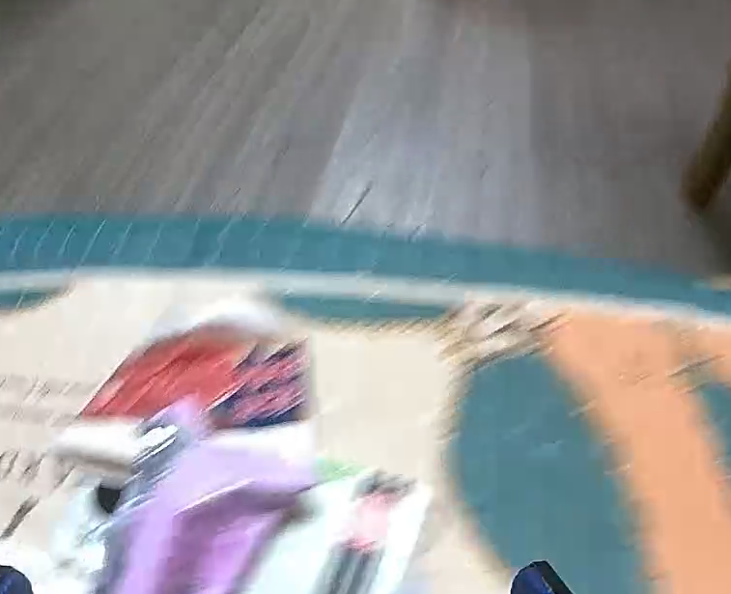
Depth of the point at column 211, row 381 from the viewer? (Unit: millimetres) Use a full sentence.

Relative to the camera, the point at column 211, row 381 sits at a depth of 213 millimetres.

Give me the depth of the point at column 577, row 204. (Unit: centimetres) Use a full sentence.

Relative to the camera, the point at column 577, row 204 sits at a depth of 61.9 centimetres.

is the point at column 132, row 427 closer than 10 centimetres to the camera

nope

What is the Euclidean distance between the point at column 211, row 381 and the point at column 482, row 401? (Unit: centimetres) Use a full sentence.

In the real scene, the point at column 211, row 381 and the point at column 482, row 401 are separated by 10.5 centimetres, point to point.

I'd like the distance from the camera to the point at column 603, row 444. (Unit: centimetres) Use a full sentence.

The distance from the camera to the point at column 603, row 444 is 21.3 centimetres.

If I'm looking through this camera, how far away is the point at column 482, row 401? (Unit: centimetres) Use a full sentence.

The camera sees the point at column 482, row 401 at a depth of 22.9 centimetres.

